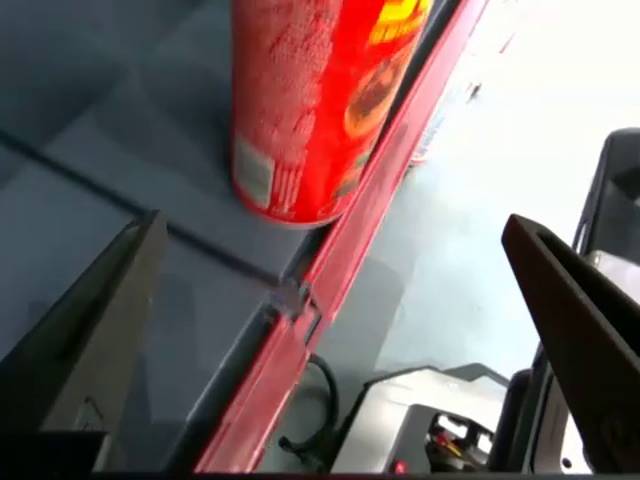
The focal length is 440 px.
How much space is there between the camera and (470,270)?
132.6 centimetres

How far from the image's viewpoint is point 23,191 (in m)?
0.209

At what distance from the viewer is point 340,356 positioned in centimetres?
111.1

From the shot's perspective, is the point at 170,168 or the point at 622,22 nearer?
the point at 170,168

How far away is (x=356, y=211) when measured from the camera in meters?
0.240

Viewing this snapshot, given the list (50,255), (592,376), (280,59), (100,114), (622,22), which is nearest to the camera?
(592,376)

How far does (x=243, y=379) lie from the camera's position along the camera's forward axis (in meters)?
0.184

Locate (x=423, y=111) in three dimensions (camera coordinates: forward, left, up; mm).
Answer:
(305, -70, 87)

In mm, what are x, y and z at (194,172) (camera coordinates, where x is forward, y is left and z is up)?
(228, 65, 35)

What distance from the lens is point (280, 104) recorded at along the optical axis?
0.152 metres

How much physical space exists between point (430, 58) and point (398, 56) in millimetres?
177

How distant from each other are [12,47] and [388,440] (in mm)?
838

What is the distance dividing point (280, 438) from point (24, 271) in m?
0.900

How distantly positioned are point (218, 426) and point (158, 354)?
3.8 centimetres

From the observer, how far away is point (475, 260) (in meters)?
1.346

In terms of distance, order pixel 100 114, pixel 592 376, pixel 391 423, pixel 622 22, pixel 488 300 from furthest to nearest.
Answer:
1. pixel 622 22
2. pixel 488 300
3. pixel 391 423
4. pixel 100 114
5. pixel 592 376

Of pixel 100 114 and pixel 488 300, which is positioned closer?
pixel 100 114

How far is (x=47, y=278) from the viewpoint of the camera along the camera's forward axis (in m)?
0.189

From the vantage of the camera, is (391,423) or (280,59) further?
(391,423)

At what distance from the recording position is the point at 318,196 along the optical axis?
0.640ft

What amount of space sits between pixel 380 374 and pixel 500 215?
687mm

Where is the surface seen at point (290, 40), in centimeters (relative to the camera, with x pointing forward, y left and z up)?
(13.1, 0.9, 5.9)
